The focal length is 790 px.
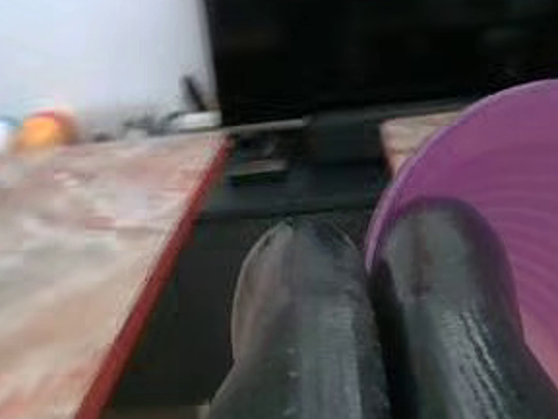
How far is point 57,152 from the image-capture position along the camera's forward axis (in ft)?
3.30

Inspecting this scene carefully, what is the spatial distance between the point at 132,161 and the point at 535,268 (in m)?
0.81

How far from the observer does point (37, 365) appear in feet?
1.54

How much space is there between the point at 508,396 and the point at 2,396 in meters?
0.42

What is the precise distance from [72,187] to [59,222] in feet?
0.40

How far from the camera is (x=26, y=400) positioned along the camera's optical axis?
0.43 m

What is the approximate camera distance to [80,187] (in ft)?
2.77

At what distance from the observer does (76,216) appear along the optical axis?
2.452ft

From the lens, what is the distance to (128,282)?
0.58 m

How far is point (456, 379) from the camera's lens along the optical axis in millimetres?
66

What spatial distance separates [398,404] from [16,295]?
1.789ft

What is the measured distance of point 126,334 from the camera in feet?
1.66

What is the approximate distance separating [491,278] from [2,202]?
0.80 metres

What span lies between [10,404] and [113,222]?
0.978ft

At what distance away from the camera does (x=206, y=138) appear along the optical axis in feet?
3.23

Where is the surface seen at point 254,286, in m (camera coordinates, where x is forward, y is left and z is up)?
(0.092, 0.003, -0.009)

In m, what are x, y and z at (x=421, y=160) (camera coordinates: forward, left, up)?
(0.117, -0.021, 0.007)

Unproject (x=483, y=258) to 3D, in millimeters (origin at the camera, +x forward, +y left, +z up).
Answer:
(88, -23, -6)
